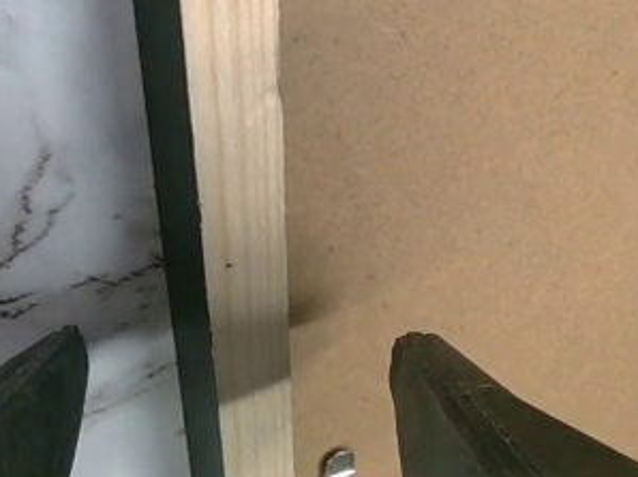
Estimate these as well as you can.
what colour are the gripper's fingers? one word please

black

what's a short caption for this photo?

gripper over a wood-edged brown board

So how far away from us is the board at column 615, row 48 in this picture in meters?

0.183

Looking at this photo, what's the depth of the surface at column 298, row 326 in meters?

0.166

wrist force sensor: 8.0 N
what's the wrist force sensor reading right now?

the wrist force sensor reads 8.0 N.

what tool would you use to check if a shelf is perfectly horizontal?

a spirit level

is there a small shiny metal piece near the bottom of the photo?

yes, there's a small shiny metal piece near the bottom.

